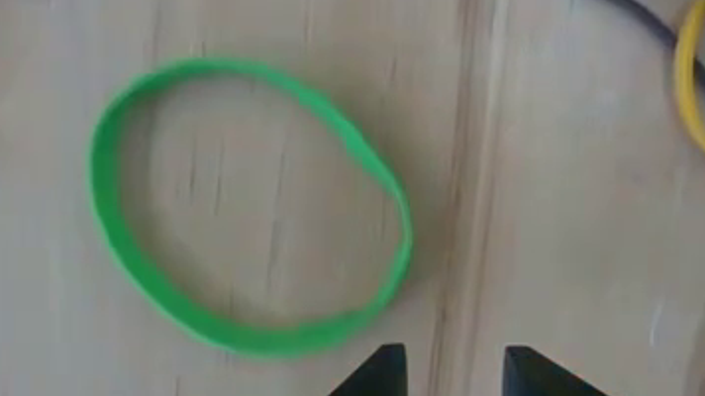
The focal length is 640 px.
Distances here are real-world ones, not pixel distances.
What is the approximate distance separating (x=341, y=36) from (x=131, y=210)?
5.2cm

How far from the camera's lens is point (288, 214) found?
126mm

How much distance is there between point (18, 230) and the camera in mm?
127

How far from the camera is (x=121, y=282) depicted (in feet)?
0.421

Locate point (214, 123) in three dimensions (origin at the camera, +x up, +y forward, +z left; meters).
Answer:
(0.014, 0.123, 0.025)

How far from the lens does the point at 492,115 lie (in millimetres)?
122

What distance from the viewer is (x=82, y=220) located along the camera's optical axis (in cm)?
12.7

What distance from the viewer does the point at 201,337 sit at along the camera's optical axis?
127mm

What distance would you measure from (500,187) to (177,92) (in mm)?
63

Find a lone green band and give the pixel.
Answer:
[248, 202]

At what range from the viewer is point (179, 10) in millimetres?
120

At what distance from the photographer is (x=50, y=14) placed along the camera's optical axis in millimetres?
121

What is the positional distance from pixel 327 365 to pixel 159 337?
0.113ft

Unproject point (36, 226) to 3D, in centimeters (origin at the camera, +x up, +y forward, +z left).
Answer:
(-0.6, 12.7, 6.0)

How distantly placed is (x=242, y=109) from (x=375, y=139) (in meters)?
0.025
